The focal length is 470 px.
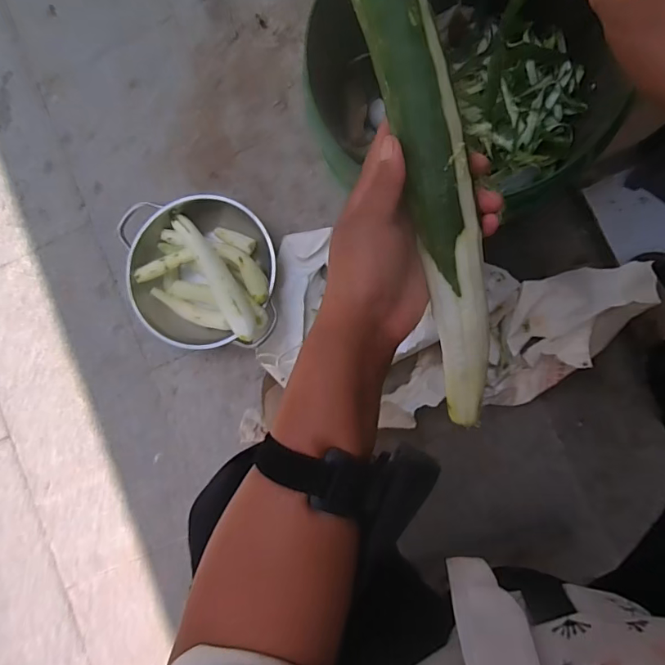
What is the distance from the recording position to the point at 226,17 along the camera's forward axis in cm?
80.4

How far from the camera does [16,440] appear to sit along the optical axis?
86.5cm

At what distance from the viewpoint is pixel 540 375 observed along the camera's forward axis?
2.218ft

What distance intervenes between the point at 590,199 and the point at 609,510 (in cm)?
44.8

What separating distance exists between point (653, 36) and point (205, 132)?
0.724 metres

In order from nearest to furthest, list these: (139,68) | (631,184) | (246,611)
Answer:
(246,611) → (631,184) → (139,68)

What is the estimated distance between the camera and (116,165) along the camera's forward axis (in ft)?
2.735

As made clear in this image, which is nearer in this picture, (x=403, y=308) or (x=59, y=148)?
(x=403, y=308)

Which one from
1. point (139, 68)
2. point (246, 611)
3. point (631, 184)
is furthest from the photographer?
point (139, 68)

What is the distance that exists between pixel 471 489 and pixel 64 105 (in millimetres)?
975

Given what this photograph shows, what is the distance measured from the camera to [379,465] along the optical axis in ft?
0.989

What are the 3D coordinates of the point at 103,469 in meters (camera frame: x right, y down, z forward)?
(-0.398, 0.238, 0.840)

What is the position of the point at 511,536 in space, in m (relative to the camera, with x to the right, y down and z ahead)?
(0.276, 0.309, 0.724)

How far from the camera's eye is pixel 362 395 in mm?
288

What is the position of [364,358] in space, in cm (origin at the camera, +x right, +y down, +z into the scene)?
(2.0, 1.5, 28.2)

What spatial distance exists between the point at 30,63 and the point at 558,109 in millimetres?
922

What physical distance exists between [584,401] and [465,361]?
0.475m

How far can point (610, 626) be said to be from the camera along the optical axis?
0.272 meters

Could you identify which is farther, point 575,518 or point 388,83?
point 575,518

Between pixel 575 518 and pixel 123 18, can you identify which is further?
pixel 123 18

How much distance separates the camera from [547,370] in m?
0.668

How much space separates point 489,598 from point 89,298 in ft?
2.585

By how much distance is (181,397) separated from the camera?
822 mm
